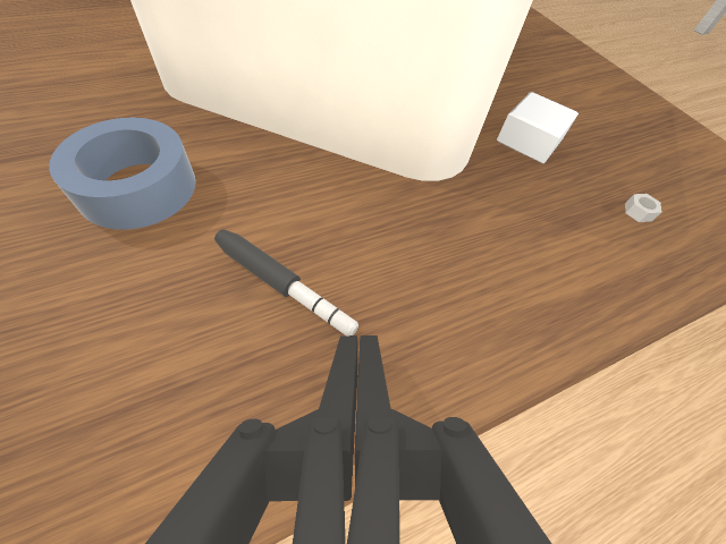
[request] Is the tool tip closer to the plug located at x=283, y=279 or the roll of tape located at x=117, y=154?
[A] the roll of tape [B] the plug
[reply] B
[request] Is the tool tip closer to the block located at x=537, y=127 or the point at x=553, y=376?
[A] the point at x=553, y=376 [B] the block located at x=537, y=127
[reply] A
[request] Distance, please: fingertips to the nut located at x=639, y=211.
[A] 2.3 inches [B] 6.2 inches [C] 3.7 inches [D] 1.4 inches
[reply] B
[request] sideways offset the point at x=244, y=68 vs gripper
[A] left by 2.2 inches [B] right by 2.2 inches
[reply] A
